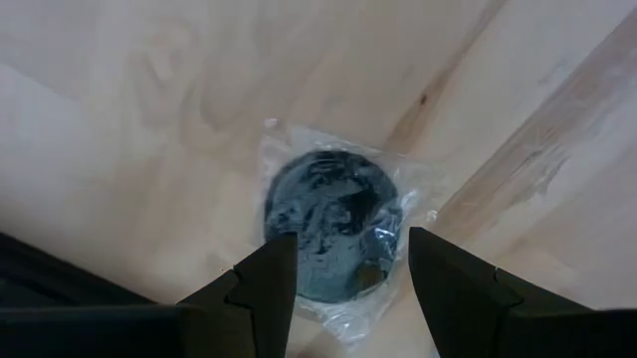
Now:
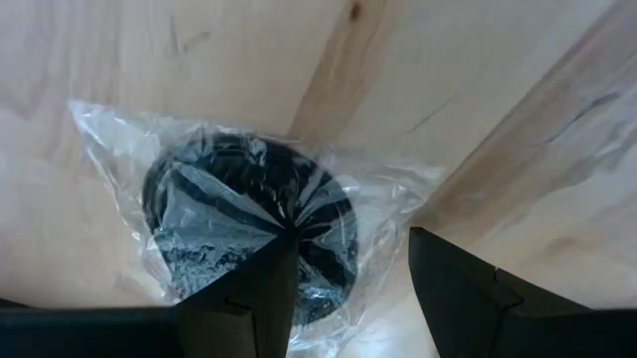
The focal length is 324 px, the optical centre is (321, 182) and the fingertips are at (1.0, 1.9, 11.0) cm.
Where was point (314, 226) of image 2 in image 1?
[376, 215]
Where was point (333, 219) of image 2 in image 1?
[387, 212]
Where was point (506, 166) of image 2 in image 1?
[488, 188]
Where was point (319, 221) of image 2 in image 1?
[380, 212]
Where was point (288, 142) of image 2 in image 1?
[378, 153]
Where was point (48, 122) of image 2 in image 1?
[230, 134]
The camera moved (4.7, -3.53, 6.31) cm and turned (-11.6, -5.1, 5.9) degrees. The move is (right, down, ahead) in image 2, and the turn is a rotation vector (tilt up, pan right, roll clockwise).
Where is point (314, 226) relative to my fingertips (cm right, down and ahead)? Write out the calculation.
Match in image 1: (376, 215)
Lens distortion: small
Corrected for the turn = (376, 215) rotated by (11.6, 5.1, -5.9) degrees = (406, 142)
Disparity in x = 406 - 314 = 92 px
Pixels from centre = 406 - 321 = 85 px
Depth = (focal length * move right - pixels from centre * move ahead) / disparity = (324 * 4.7 - 85 * 6.31) / 92 = (1522.8 - 536.35) / 92 = 986.45 / 92 = 10.7 cm
Right of the camera = (x - centre x) * depth / focal length = (314 - 321) * 10.7 / 324 = -0.2 cm
Down from the camera = (y - centre y) * depth / focal length = (226 - 182) * 10.7 / 324 = 1.5 cm
Offset = (right, down, depth) - fingertips = (-0.2, 1.5, 10.7) - (1.0, 1.9, 11.0) = (-1.2, -0.4, -0.3) cm
Between the fingers? yes
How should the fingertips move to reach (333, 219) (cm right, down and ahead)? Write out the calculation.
Match in image 1: (387, 212)
Lens distortion: small
Corrected for the turn = (387, 212) rotated by (11.6, 5.1, -5.9) degrees = (417, 137)
Disparity in x = 417 - 333 = 84 px
Pixels from centre = 417 - 321 = 96 px
Depth = (focal length * move right - pixels from centre * move ahead) / disparity = (324 * 4.7 - 96 * 6.31) / 84 = (1522.8 - 605.76) / 84 = 917.04 / 84 = 10.9 cm
Right of the camera = (x - centre x) * depth / focal length = (333 - 321) * 10.9 / 324 = 0.4 cm
Down from the camera = (y - centre y) * depth / focal length = (219 - 182) * 10.9 / 324 = 1.2 cm
Offset = (right, down, depth) - fingertips = (0.4, 1.2, 10.9) - (1.0, 1.9, 11.0) = (-0.6, -0.7, -0.1) cm
Between the fingers? yes
